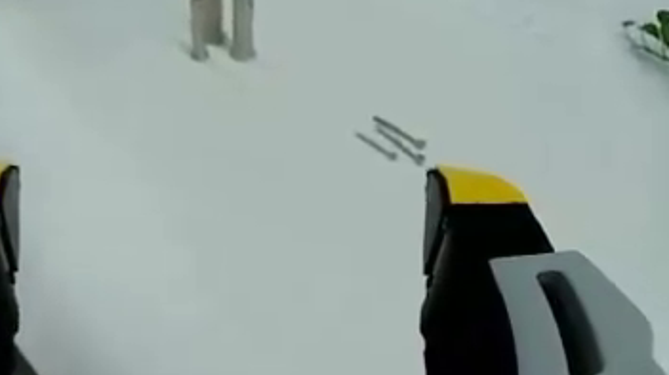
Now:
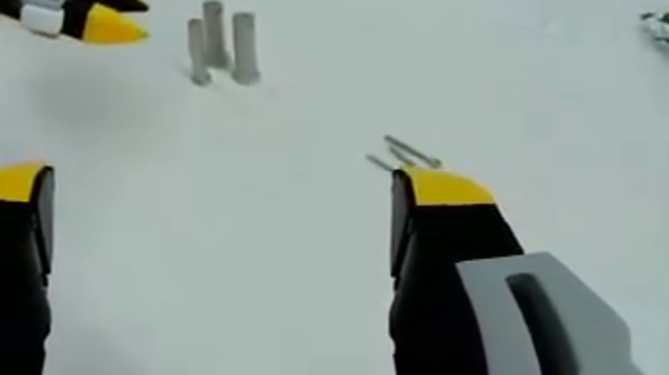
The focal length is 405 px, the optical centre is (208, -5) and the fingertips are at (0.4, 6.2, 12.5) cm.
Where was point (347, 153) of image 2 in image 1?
[338, 133]
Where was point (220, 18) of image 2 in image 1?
out of view
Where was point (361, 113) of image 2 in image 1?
[351, 94]
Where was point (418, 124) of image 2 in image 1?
[407, 108]
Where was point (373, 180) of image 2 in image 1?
[363, 158]
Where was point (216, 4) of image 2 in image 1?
out of view
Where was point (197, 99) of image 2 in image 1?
[194, 75]
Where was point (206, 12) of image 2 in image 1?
out of view
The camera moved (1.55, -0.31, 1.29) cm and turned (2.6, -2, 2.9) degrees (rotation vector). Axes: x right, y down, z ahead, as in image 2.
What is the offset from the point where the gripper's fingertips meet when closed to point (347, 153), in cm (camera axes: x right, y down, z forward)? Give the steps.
Same point in image 1: (338, 133)
Lens distortion: too large to triangulate
Depth ≈ 27.1 cm
Right of the camera ≈ 10.3 cm
Down from the camera ≈ 11.7 cm
From the fingertips = (right, down, depth) - fingertips = (10.3, 11.7, 27.1) - (0.4, 6.2, 12.5) = (9.9, 5.5, 14.6) cm
Would the fingertips close on that exact spot? no
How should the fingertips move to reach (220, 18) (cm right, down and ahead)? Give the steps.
Same point in image 1: out of view, so can't triangulate
Depth ≈ 38.1 cm
Right of the camera = (x - centre x) * depth / focal length = (220 - 208) * 38.1 / 405 = 1.1 cm
Down from the camera = (y - centre y) * depth / focal length = (18 - (-5)) * 38.1 / 405 = 2.2 cm
From the fingertips = (right, down, depth) - fingertips = (1.1, 2.2, 38.1) - (0.4, 6.2, 12.5) = (0.7, -4.0, 25.6) cm
Would the fingertips close on that exact spot? no
